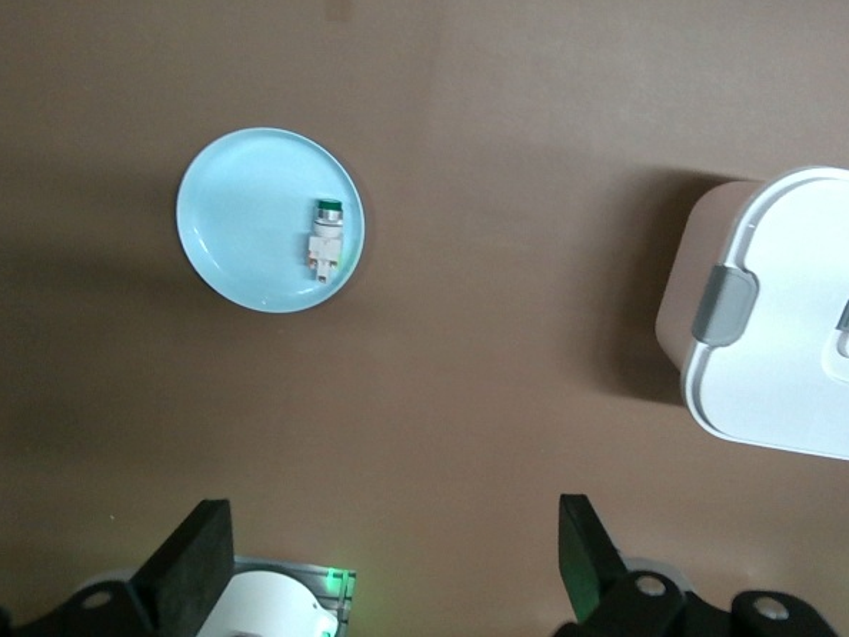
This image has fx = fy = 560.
Lateral offset, tool tip to the small white-and-green component seen at (326, 234)?
A. 3.7 in left
B. 3.7 in right
A
In gripper-forward terms, how far away is the small white-and-green component seen at (326, 234) from the tips?
A. 104.1 in
B. 54.8 in
C. 28.8 in
D. 15.1 in
D
